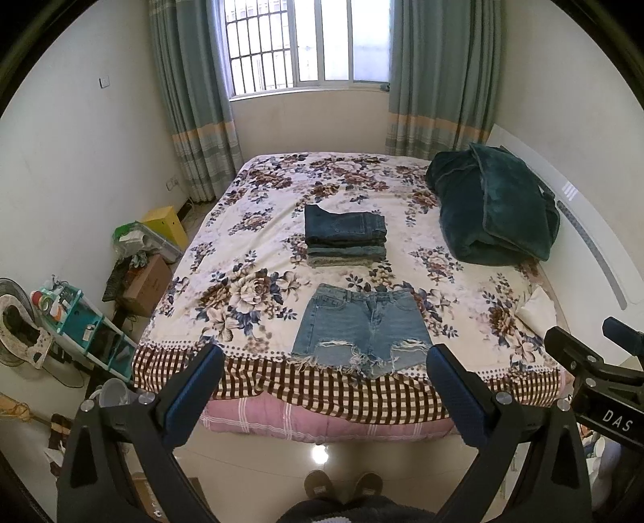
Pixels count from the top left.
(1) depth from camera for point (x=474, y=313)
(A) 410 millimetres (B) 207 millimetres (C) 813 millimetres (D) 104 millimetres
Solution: (C) 813 millimetres
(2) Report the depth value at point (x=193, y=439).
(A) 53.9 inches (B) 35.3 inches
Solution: (B) 35.3 inches
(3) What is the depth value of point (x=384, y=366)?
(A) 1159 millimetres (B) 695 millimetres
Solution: (B) 695 millimetres
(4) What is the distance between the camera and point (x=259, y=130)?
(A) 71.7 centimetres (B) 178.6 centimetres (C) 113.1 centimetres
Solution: (B) 178.6 centimetres
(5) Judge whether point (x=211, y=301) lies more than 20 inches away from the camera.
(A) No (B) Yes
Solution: (B) Yes
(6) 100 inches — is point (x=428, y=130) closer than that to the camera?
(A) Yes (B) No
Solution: (A) Yes
